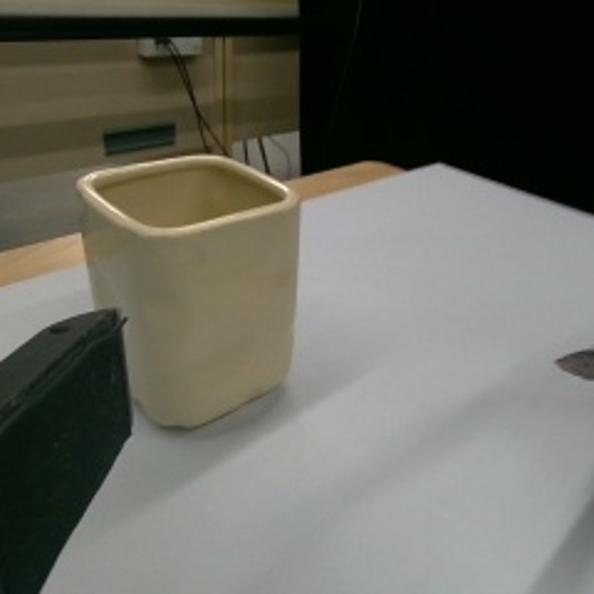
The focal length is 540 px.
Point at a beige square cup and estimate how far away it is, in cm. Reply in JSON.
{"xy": [209, 305], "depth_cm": 22.2}
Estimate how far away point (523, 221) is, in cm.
52.6
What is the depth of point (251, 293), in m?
0.23
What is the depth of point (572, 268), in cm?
44.2
